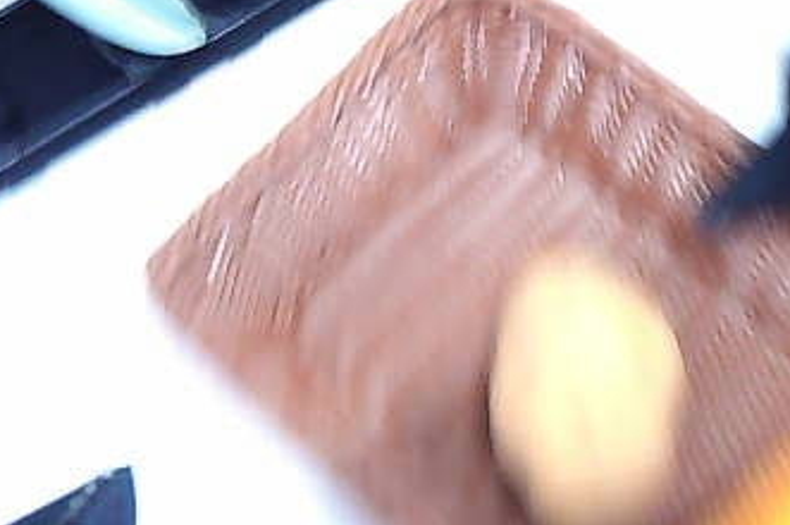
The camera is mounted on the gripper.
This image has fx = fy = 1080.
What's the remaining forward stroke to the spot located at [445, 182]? 40.6 cm in the pointing direction.
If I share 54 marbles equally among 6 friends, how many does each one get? Each friend gets 9 marbles.
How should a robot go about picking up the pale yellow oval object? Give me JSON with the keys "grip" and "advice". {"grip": "gentle", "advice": "Close on both sides of its rounded middle and lift slowly so it doesn't roll or slip."}
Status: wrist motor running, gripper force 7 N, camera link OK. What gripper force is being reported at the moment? The reported gripper force is 7 N.
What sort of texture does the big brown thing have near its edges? Ridged, with fine lines
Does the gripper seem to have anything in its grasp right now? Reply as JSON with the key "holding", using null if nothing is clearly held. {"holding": null}
